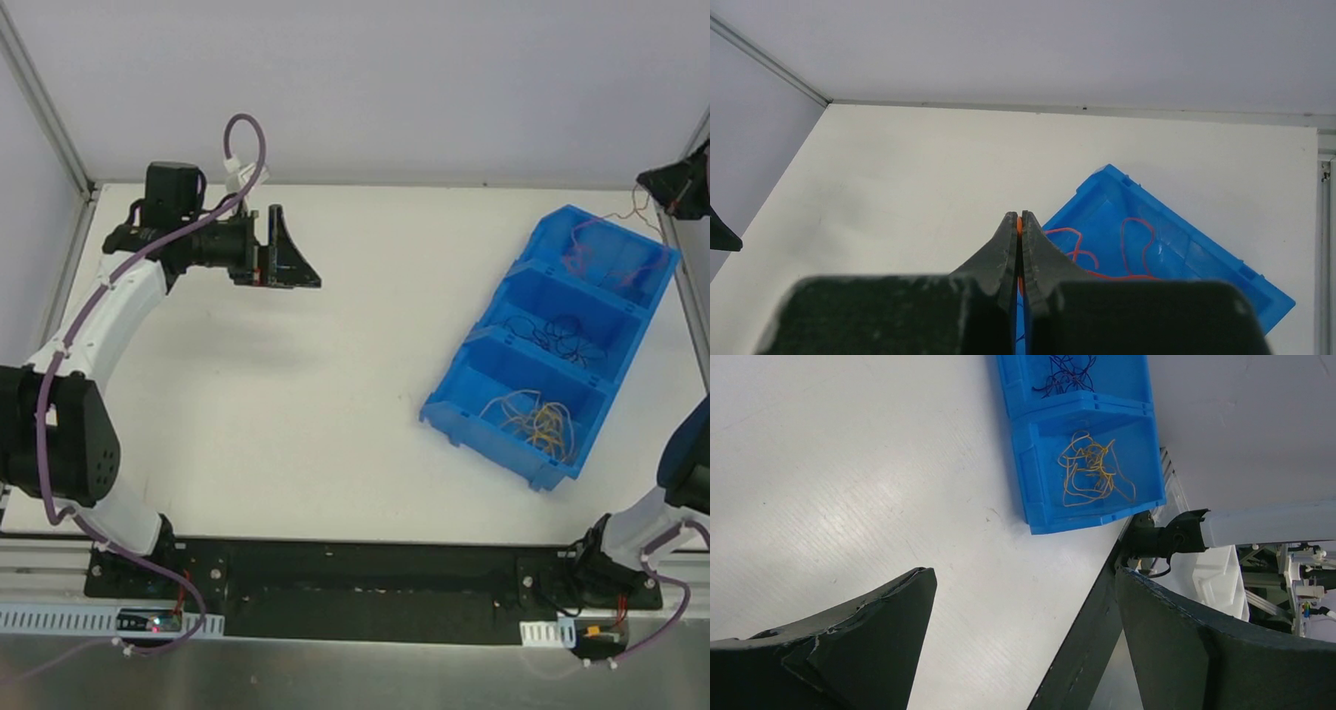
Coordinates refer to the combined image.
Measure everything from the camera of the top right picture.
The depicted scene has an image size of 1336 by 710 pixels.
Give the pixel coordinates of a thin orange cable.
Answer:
(1018, 222)

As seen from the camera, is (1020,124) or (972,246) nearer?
(972,246)

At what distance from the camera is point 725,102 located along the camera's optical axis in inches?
30.70

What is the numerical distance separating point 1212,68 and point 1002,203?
357 millimetres

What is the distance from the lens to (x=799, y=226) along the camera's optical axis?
0.727 m

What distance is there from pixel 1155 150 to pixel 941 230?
37.8 centimetres

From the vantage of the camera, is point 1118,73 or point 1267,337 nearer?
point 1267,337

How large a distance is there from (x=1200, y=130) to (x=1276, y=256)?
0.191 metres

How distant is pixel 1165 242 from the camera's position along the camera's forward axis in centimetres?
38.9

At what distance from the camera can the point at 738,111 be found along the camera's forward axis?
0.804 meters

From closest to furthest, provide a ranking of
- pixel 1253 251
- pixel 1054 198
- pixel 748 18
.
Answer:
pixel 1253 251
pixel 1054 198
pixel 748 18

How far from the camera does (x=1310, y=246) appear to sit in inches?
13.83

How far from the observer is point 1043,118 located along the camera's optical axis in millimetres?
589

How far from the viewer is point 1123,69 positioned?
0.464m

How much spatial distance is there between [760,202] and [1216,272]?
1.071m

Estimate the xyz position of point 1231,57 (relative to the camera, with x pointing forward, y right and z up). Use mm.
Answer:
(385, 254, 150)

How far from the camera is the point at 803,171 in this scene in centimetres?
82.8

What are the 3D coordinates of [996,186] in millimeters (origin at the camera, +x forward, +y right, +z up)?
(559, -48, -12)
